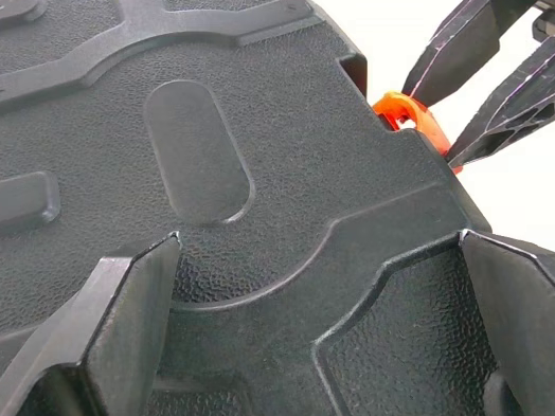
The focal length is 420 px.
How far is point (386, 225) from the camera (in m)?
0.108
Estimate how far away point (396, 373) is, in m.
0.091
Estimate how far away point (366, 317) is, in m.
0.098
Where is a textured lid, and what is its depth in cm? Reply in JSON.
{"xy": [204, 128], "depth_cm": 13.3}
